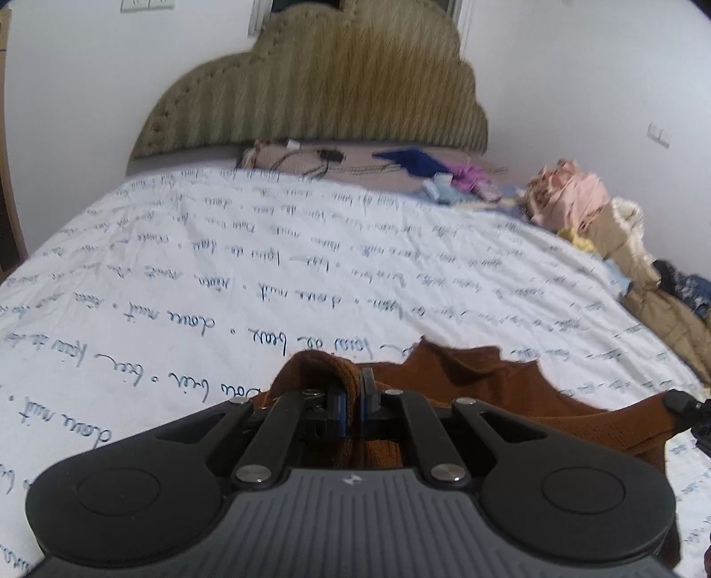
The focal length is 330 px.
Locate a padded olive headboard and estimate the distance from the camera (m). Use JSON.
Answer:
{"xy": [320, 85], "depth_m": 1.071}

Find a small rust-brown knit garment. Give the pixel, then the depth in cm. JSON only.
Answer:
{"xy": [489, 378], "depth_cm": 30.3}

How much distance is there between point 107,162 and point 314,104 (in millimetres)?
775

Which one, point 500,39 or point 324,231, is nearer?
point 324,231

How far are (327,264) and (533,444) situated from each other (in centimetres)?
37.0

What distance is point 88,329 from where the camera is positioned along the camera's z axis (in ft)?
0.782

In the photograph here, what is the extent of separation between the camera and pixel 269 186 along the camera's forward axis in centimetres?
55.9

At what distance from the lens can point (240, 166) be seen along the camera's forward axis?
1.009m

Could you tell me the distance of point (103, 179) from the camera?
0.790 m

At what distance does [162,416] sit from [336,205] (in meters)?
0.433

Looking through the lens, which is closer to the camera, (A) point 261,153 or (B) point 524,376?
(B) point 524,376

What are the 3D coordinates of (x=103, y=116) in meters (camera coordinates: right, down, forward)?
(-0.737, -0.530, 0.678)

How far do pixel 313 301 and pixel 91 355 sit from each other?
238 mm

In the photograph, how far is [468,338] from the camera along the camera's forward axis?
0.373m

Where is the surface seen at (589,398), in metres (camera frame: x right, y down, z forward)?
(0.295, 0.129, 0.317)

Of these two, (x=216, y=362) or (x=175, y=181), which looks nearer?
(x=216, y=362)

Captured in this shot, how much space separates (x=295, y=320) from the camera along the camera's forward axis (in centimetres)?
33.4

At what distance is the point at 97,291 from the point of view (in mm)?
277

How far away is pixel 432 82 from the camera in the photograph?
140.9 cm
